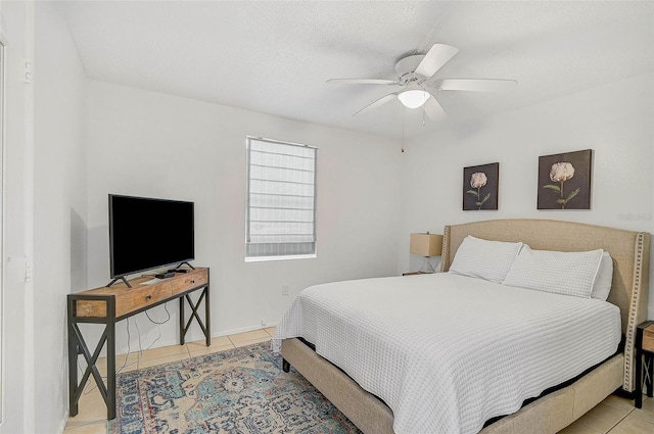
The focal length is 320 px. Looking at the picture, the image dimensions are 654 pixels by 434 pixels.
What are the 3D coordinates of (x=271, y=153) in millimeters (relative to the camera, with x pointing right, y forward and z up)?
(-675, 3916, 768)

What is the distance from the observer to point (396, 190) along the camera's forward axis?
4.96 m

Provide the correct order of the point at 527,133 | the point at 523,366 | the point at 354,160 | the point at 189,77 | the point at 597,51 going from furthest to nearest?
the point at 354,160 > the point at 527,133 > the point at 189,77 > the point at 597,51 > the point at 523,366

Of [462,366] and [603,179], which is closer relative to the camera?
[462,366]

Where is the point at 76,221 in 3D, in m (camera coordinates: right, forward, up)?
(-1.90, 2.45, -0.03)

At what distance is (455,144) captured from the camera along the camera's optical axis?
4184 mm

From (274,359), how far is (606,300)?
288 centimetres

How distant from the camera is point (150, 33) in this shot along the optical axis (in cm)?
214

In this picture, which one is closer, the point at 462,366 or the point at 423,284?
the point at 462,366

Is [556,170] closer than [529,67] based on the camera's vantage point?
No

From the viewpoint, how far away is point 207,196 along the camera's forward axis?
11.4ft

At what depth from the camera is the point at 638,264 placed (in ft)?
8.27

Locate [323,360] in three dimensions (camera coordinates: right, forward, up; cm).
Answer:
(-2, 222, -99)

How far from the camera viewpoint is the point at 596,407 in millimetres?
2322

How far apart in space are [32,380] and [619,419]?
136 inches

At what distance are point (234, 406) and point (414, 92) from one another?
2538 mm

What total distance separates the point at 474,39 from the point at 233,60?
1726 millimetres

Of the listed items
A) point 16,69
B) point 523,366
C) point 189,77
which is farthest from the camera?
point 189,77

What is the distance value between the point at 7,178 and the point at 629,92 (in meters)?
4.13

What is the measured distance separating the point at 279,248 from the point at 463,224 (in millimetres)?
2311

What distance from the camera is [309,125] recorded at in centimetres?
413

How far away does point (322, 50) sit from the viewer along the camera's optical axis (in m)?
2.30

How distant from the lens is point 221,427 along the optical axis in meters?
2.01
